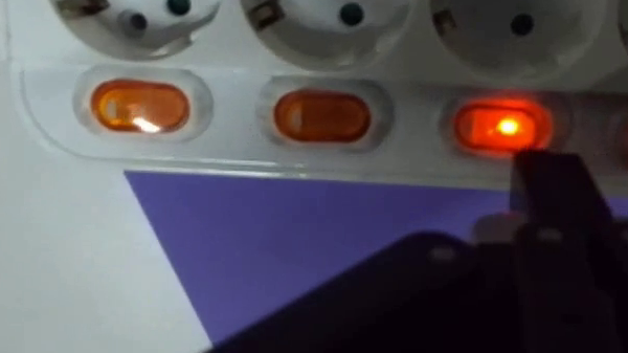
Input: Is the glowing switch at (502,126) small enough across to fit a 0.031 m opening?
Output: yes
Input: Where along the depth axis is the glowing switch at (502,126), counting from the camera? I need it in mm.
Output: 178 mm
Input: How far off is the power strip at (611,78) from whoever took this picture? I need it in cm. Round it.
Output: 18 cm
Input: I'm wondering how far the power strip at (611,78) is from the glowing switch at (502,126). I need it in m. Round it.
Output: 0.03 m
